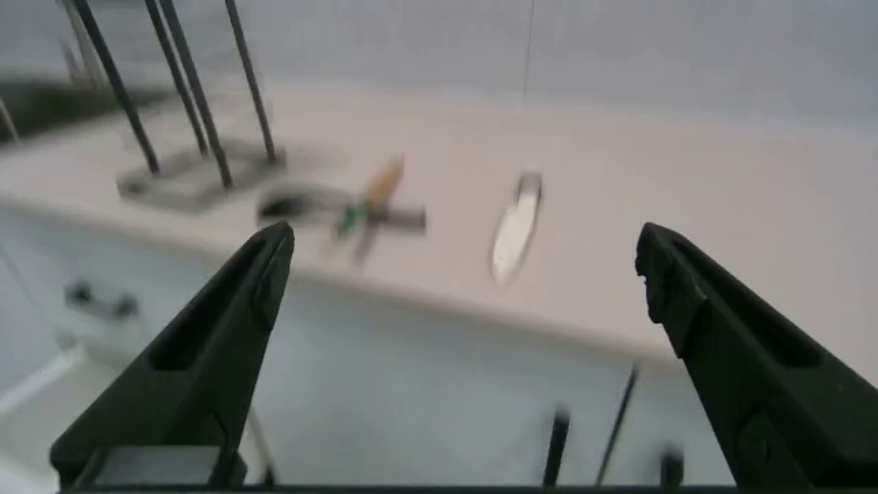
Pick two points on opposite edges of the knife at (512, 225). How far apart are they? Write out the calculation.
Physical span ≈ 3.3 cm
Edges: (501, 221), (533, 234)
Apparent span = √((533 − 501)² + (234 − 221)²) = 35 px
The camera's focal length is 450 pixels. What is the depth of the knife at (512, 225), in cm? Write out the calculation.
Distance from the camera = focal length × physical span ÷ apparent span = 450 × 3.3 ÷ 35 = 42.4 cm
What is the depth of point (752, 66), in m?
0.704
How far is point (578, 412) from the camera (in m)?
0.370
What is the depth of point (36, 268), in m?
0.584
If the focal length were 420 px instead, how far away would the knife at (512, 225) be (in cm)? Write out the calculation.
Distance from the camera = focal length × physical span ÷ apparent span = 420 × 3.3 ÷ 35 = 39.6 cm
